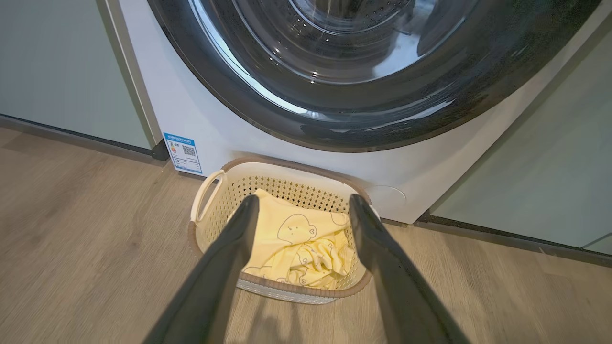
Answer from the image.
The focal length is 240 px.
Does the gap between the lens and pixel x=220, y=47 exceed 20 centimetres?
yes
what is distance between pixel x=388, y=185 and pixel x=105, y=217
~61.4 centimetres
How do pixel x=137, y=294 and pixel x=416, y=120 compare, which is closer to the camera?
pixel x=416, y=120
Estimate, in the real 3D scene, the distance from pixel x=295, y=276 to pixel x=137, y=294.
~29.1 centimetres
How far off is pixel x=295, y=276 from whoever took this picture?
~39.5 centimetres
